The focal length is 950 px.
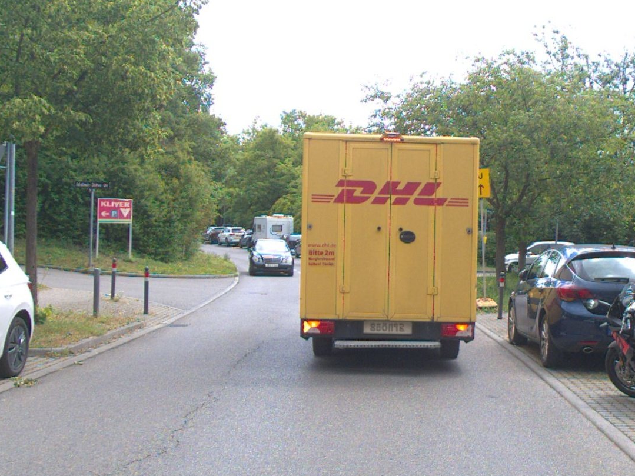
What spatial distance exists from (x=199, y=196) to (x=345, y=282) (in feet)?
93.5

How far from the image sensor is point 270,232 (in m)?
76.6

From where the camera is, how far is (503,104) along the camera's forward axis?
24.5m

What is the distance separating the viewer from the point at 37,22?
12.4m

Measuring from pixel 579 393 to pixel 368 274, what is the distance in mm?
2793

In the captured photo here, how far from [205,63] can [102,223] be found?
18035 millimetres

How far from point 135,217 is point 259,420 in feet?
92.9

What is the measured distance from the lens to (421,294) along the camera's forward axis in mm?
10904

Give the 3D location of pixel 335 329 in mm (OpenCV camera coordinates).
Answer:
(208, 1007, 11001)

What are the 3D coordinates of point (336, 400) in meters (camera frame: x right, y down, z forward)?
(0.19, 1.50, 9.19)

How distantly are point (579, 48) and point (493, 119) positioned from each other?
104 ft

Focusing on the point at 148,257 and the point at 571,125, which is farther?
the point at 148,257

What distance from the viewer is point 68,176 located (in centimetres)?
3426

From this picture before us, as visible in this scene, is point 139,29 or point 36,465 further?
point 139,29

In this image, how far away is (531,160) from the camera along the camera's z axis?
2224 centimetres

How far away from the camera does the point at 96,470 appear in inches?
255

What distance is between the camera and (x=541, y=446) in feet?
23.3

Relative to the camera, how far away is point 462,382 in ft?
34.5

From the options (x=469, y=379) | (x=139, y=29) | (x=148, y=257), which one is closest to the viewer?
(x=469, y=379)

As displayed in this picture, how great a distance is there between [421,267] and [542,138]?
1390cm

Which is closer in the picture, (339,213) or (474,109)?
(339,213)

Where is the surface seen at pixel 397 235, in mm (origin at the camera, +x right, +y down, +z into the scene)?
(917, -34, 10869)

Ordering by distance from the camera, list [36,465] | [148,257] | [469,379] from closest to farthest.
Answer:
1. [36,465]
2. [469,379]
3. [148,257]
